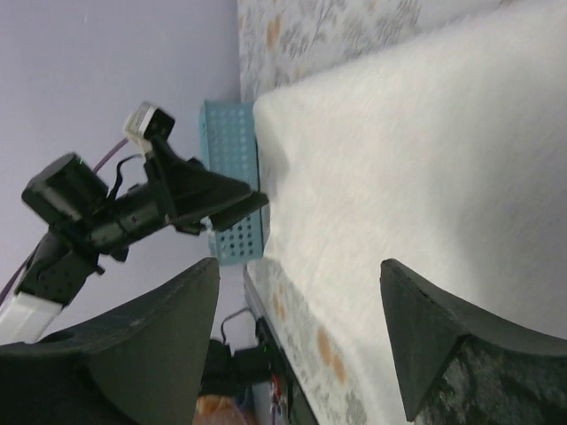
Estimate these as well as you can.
Operator: How far away does the spot at column 527, row 79 sit from the point where this was shot?
Robot: About 15.3 centimeters
Operator: Given the spot at column 8, row 320 and the spot at column 449, row 185, return the one closer to the camera.
Robot: The spot at column 449, row 185
Operator: What distance separates the spot at column 296, row 111 from the camera?
Robot: About 36.0 centimeters
Operator: distance camera the spot at column 511, row 157
Robot: About 16.4 centimeters
